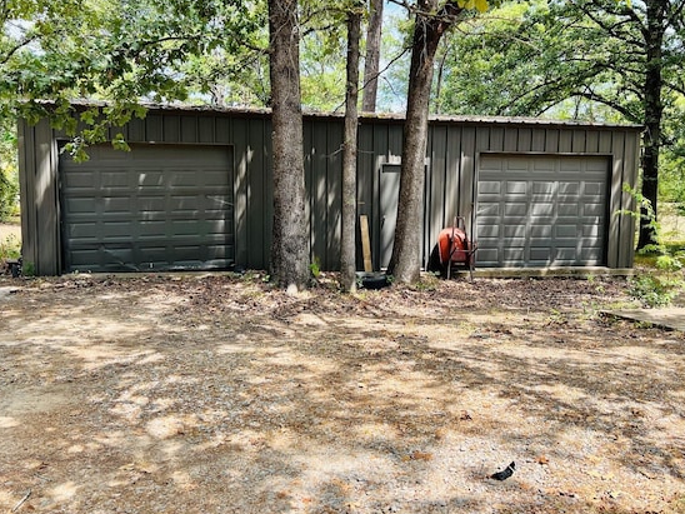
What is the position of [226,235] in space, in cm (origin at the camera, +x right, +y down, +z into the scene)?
(-173, -32, 882)

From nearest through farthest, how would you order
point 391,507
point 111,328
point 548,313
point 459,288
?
1. point 391,507
2. point 111,328
3. point 548,313
4. point 459,288

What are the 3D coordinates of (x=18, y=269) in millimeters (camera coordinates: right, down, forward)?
(-4455, 168, 8210)

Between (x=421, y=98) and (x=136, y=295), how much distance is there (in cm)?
432

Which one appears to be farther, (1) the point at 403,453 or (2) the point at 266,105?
(2) the point at 266,105

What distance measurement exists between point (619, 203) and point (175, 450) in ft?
28.7

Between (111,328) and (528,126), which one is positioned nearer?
(111,328)

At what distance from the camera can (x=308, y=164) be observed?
28.8 feet

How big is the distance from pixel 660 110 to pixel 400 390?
36.4 ft

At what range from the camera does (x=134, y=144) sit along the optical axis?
8.33 metres

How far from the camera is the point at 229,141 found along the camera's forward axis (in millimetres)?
8552

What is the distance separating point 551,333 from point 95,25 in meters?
8.05

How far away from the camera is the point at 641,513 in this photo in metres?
2.17

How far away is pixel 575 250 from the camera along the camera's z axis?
9.52 metres

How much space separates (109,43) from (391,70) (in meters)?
22.3

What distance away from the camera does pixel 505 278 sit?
30.2 ft

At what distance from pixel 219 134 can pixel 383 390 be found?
5885 mm

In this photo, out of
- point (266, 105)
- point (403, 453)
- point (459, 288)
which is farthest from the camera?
point (266, 105)

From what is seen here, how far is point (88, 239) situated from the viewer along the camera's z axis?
835 cm

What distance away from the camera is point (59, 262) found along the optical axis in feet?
26.9

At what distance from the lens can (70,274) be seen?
8240 mm

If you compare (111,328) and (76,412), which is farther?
(111,328)

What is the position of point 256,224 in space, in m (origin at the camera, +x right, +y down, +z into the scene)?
(-1.28, -0.49, 8.76)
